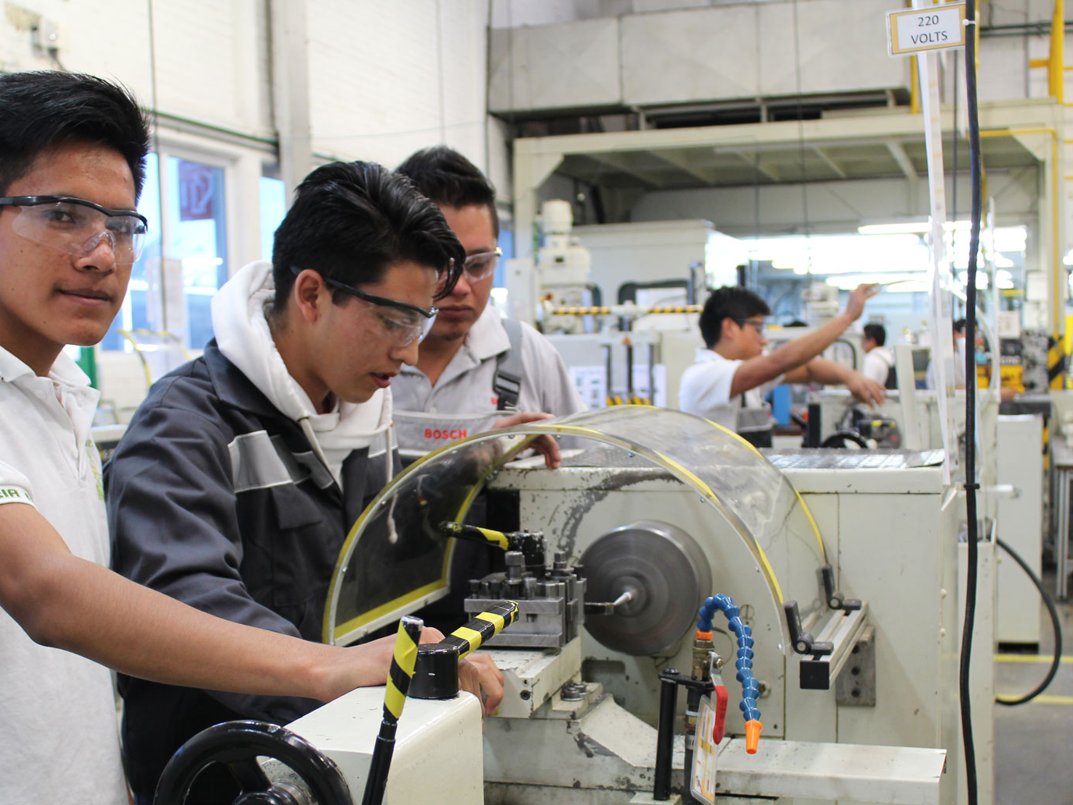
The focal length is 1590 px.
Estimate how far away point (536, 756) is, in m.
1.588
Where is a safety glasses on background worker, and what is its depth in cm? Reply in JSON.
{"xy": [74, 225], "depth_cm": 137.1}
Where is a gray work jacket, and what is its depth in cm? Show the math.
Position in the image: (225, 536)
Edge pixels: (154, 792), (243, 374)
Apparent size = sqrt((243 - 154)^2 + (792 - 374)^2) = 427 px
Actual size: about 41.6 cm
Distance = focal length * actual size / apparent size = 1590 * 41.6 / 427 = 154.9 cm
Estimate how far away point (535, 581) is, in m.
1.592
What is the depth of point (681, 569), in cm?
172.1
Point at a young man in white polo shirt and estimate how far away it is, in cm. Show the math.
Position in the image: (474, 331)
Edge pixels: (450, 148), (486, 427)
Apparent size = sqrt((486 - 450)^2 + (427 - 148)^2) = 281 px
Actual size: about 39.6 cm
Distance = focal length * actual size / apparent size = 1590 * 39.6 / 281 = 224.1 cm
